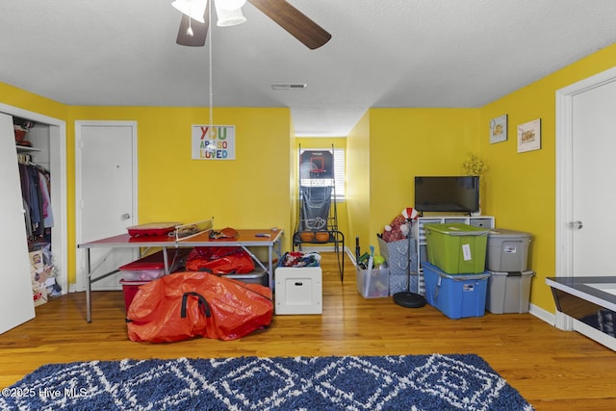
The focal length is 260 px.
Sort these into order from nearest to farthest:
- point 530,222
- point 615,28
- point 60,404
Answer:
1. point 60,404
2. point 615,28
3. point 530,222

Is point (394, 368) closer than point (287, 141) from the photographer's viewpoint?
Yes

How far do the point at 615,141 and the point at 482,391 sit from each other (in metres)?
2.16

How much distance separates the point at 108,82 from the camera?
2.59 meters

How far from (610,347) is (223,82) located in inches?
159

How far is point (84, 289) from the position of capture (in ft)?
10.9

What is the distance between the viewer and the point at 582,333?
87.4 inches

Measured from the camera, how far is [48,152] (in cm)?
318

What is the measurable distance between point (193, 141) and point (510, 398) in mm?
3798

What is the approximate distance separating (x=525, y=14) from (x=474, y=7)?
1.22 feet

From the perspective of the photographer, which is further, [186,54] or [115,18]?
[186,54]

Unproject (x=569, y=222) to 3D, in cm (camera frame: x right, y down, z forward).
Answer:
(234, 16, 231)

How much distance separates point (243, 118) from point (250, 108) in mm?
165

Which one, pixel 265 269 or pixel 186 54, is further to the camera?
pixel 265 269

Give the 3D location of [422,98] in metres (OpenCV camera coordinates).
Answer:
(1.36, -1.27, 3.07)

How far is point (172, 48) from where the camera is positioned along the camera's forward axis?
2.02 metres

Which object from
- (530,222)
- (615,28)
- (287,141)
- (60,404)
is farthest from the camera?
(287,141)

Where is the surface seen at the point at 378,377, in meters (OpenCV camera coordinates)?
(0.47, 1.13, 1.70)

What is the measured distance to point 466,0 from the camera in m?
1.52

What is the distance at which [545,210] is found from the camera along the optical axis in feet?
8.19

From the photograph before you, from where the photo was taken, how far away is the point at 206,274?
2279 millimetres

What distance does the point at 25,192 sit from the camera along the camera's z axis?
2.84 m

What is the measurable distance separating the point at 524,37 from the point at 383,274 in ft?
8.03
